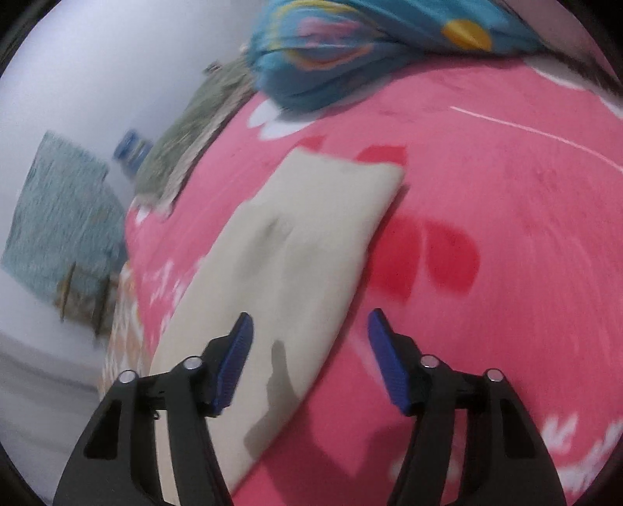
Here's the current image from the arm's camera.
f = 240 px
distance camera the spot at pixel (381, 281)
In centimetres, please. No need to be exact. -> 12cm.
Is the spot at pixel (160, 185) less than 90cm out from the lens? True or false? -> True.
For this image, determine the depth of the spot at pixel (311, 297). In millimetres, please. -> 131mm.
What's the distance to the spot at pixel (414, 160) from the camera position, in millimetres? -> 140mm.
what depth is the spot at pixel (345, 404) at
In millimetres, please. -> 102mm.
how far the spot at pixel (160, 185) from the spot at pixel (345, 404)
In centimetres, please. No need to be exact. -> 43cm.
